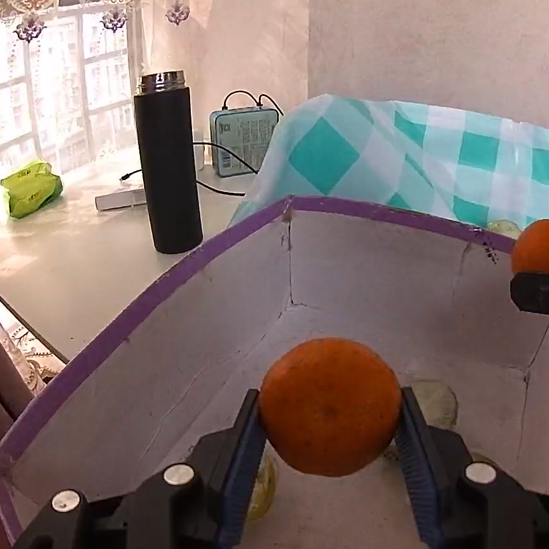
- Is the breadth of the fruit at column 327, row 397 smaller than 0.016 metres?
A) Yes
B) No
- B
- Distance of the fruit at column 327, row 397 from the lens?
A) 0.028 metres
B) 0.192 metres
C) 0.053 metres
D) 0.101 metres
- D
